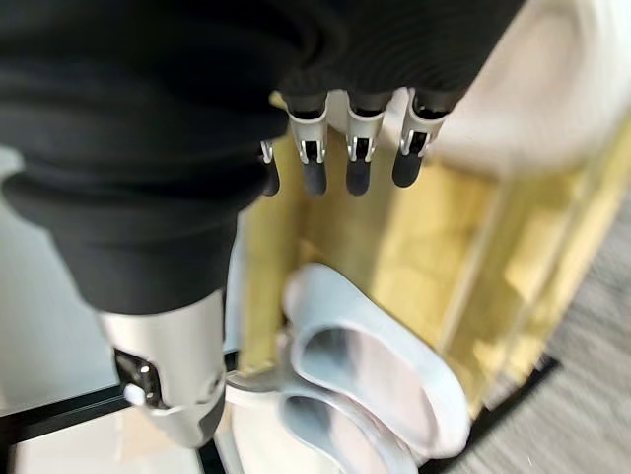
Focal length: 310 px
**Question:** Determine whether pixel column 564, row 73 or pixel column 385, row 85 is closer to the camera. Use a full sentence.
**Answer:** Of pixel column 564, row 73 and pixel column 385, row 85, nearest the camera position is pixel column 385, row 85.

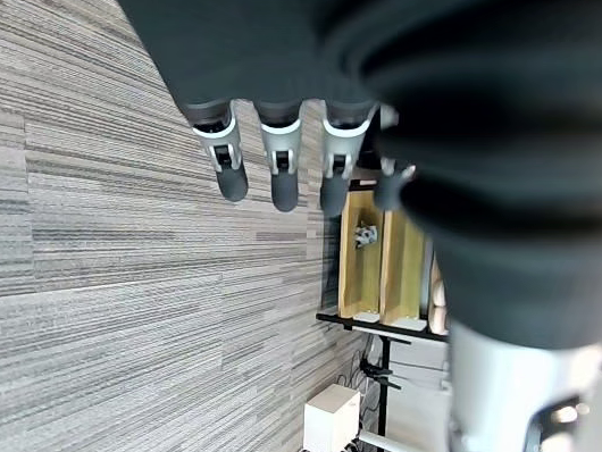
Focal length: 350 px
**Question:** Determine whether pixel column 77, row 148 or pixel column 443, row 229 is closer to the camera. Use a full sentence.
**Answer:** Of pixel column 77, row 148 and pixel column 443, row 229, nearest the camera position is pixel column 443, row 229.

